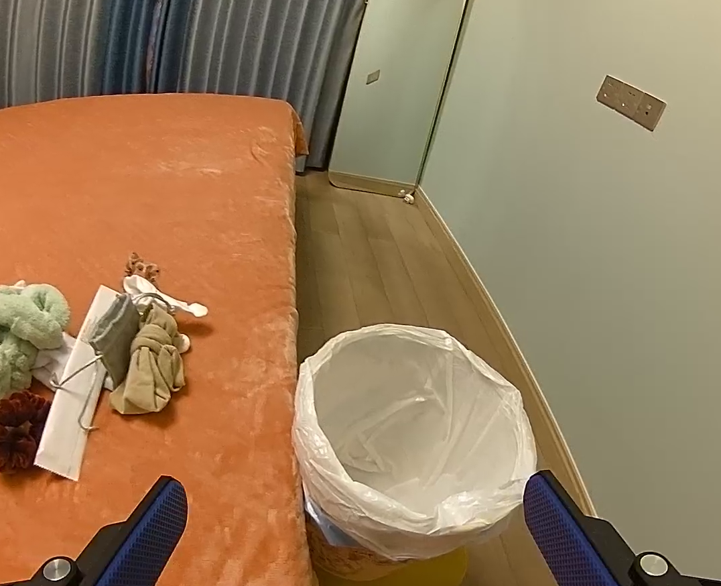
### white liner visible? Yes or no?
Yes

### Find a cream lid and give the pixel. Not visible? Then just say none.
none

